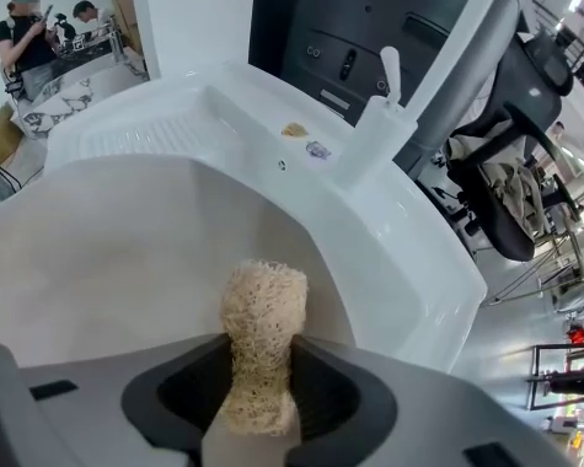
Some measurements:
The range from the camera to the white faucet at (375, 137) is 18.4 centimetres.
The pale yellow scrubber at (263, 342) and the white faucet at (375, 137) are 21.5 centimetres apart.
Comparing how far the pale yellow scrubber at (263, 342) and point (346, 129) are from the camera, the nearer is the pale yellow scrubber at (263, 342).
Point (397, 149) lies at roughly 18.6 centimetres from the camera.
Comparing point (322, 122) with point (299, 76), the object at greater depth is point (299, 76).
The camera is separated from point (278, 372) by 8.8 centimetres.
